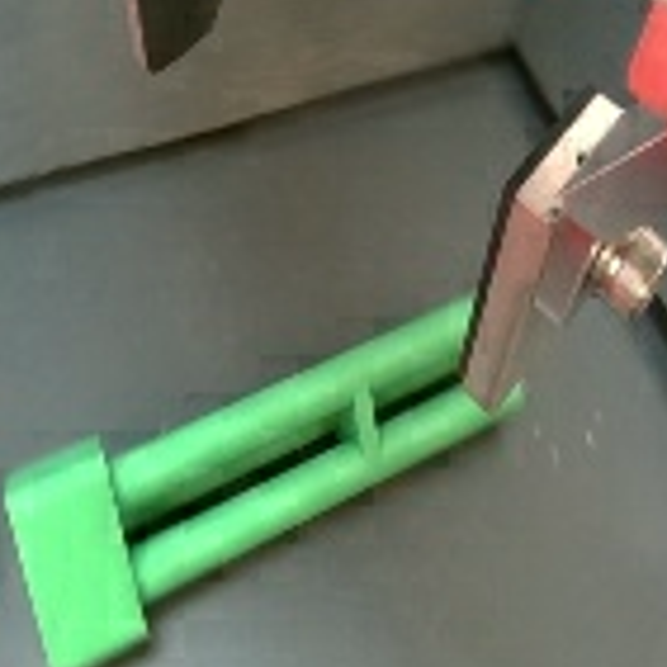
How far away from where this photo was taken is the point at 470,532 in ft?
0.754

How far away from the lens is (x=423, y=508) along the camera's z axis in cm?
23.2

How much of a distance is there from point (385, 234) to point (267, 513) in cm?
10.3

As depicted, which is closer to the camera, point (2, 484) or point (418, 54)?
point (2, 484)

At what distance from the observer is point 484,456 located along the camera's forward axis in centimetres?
24.1

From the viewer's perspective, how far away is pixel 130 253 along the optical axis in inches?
10.38

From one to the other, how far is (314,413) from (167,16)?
0.317ft

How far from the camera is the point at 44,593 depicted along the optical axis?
0.181 m

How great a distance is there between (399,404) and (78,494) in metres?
0.104

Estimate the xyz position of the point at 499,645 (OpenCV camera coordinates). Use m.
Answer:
(0.047, 0.067, 0.215)

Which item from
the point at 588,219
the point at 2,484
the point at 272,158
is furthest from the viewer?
the point at 272,158

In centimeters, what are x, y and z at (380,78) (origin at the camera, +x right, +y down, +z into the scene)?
(1.9, -7.8, 30.0)

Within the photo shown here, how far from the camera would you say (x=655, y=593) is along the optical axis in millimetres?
227

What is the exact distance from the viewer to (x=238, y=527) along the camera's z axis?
20.4 cm

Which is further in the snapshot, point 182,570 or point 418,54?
point 418,54

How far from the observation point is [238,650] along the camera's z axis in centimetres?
20.8

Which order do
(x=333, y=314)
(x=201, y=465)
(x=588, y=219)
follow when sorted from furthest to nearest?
1. (x=333, y=314)
2. (x=201, y=465)
3. (x=588, y=219)

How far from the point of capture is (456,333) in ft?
0.737

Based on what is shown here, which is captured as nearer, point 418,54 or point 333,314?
point 333,314

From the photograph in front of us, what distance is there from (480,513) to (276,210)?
111 mm

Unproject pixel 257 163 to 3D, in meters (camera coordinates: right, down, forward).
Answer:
(-0.030, -0.050, 0.287)

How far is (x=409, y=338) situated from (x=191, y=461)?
2.72 inches

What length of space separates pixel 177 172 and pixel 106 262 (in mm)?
41
